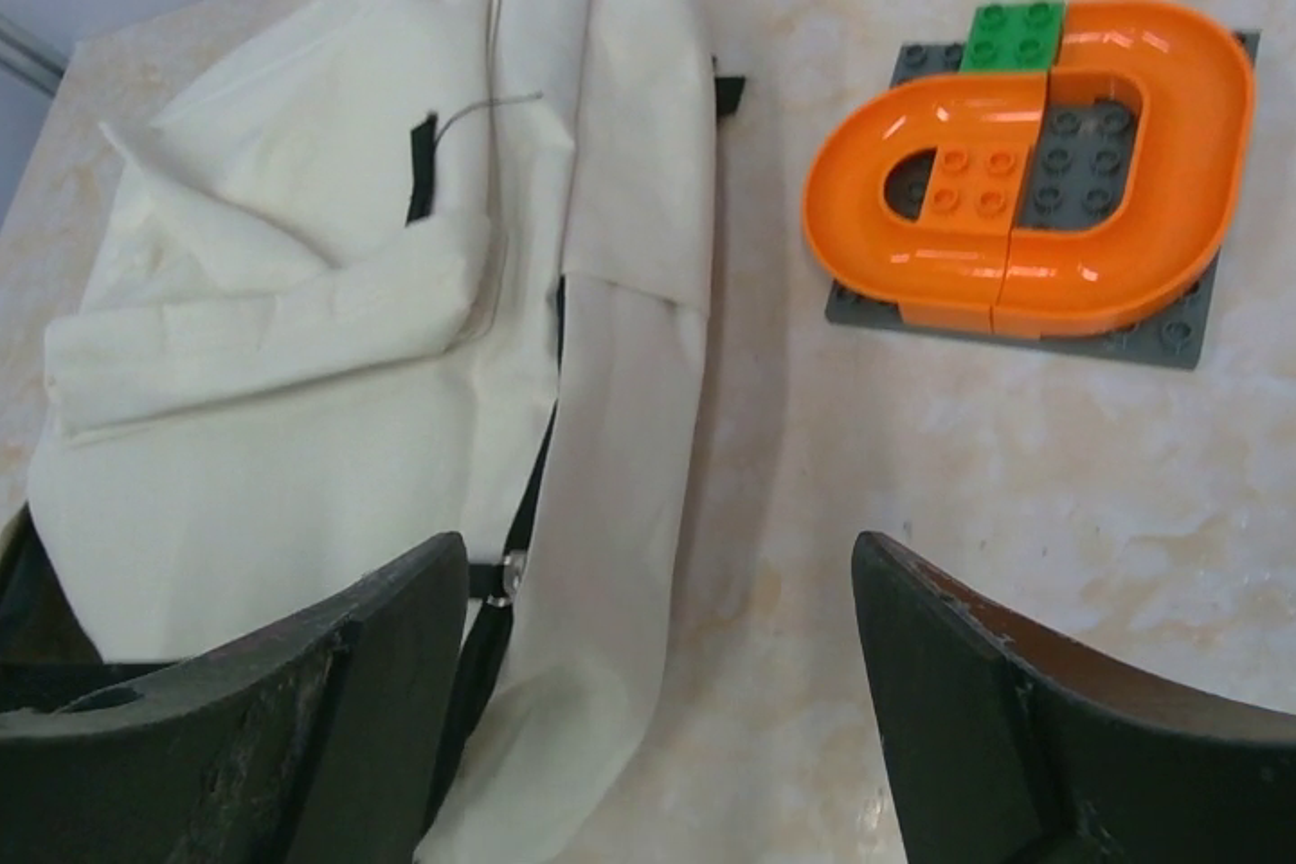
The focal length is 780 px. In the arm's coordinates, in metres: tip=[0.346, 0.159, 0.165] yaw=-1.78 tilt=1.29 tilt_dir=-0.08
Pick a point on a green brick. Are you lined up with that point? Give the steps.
Green brick: at (1032, 44)
Where the gripper would land if lowered vertically: (834, 643)
Offset right in the image: about 0.098 m
Offset up in the image: about 0.204 m
Image right, in the arm's axes = (cos(yaw), sin(yaw)) = (cos(-1.78), sin(-1.78)) = (-0.208, -0.978)
Image up, in the arm's axes = (-sin(yaw), cos(yaw)) = (0.978, -0.208)
Move = offset right * image right + offset up * image up = 0.098 * (-0.208, -0.978) + 0.204 * (0.978, -0.208) = (0.179, -0.138) m
Target = tip + move = (0.346, 0.159) + (0.179, -0.138) = (0.525, 0.021) m
Length of the move = sqrt(0.179^2 + (-0.138)^2) = 0.226 m
Lined up (within 0.02 m)? 0.226 >= 0.02, so no
